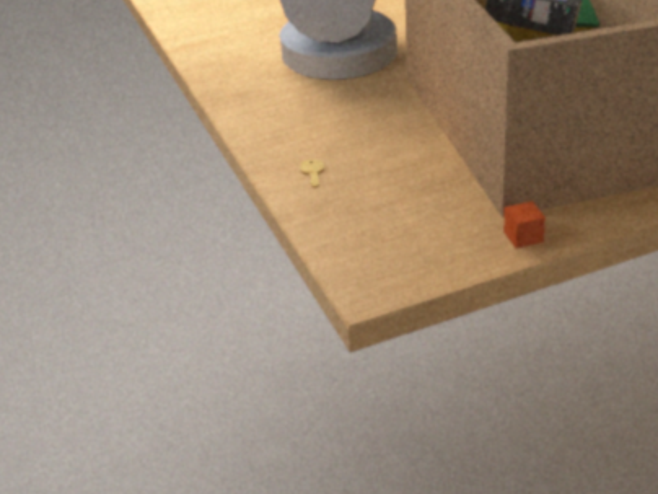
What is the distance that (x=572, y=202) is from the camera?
3.160 ft

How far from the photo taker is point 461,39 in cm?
96.7

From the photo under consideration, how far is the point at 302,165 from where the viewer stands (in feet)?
3.43

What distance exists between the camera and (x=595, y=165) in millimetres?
944

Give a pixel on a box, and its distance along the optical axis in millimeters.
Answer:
(533, 8), 972 millimeters

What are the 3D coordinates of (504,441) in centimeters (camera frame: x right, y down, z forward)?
(31.6, 35.0, 184.4)

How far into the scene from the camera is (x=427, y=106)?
1.13 metres

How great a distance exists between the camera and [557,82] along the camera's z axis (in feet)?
2.90

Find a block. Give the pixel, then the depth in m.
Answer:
(523, 225), 0.900 m

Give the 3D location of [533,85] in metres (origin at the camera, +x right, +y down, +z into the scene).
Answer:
(0.176, -0.139, 0.879)

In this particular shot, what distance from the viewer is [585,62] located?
878 mm

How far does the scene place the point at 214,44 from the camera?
1299 mm
